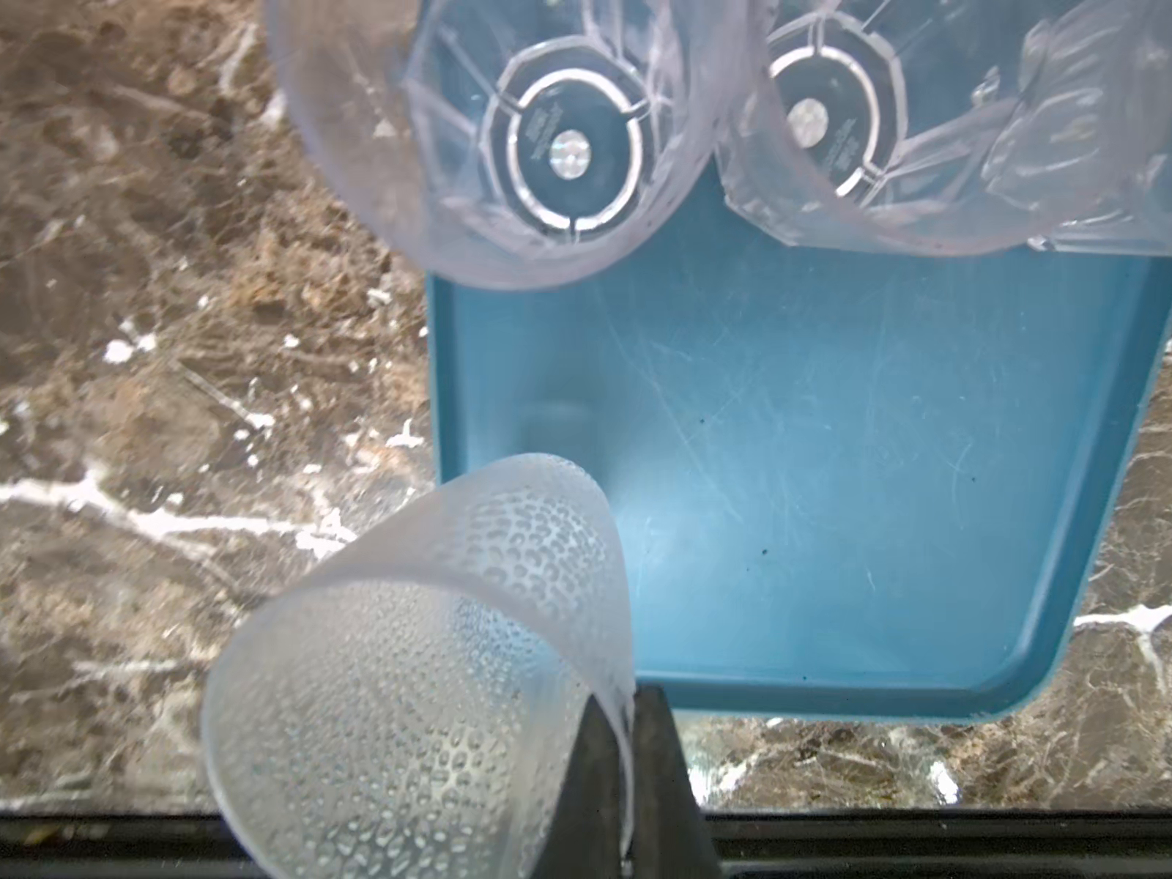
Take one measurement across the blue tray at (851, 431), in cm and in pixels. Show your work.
Real size: about 27.5 cm
Edge pixels: (433, 392), (1106, 516)
Apparent size = sqrt((1106 - 433)^2 + (516 - 392)^2) = 684 px
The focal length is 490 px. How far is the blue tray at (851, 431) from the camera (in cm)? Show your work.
Distance from the camera = focal length * real size / apparent size = 490 * 27.5 / 684 = 19.7 cm
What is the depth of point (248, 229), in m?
0.181
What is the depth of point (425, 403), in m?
0.199
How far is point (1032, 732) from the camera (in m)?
0.246
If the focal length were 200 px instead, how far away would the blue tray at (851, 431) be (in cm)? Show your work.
Distance from the camera = focal length * real size / apparent size = 200 * 27.5 / 684 = 8.0 cm
